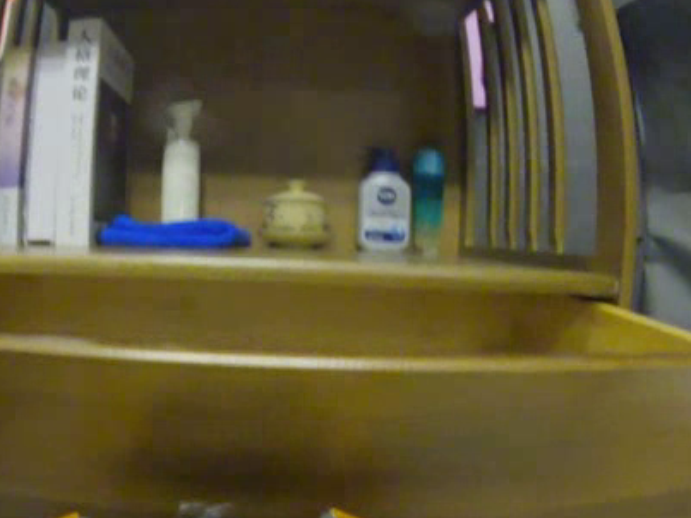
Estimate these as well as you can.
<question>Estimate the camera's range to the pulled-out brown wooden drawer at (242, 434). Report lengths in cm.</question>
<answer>14 centimeters</answer>
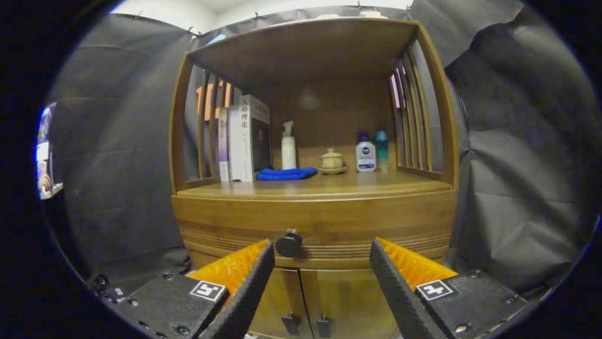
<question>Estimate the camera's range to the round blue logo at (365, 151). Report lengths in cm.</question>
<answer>56 centimeters</answer>
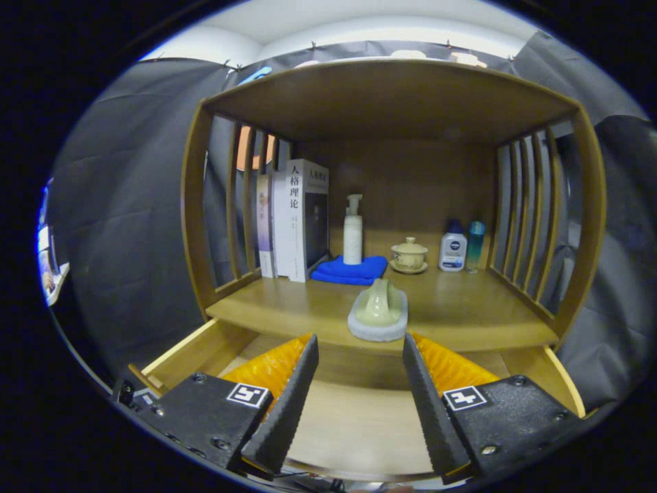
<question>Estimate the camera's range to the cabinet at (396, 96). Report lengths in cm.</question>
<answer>24 centimeters</answer>
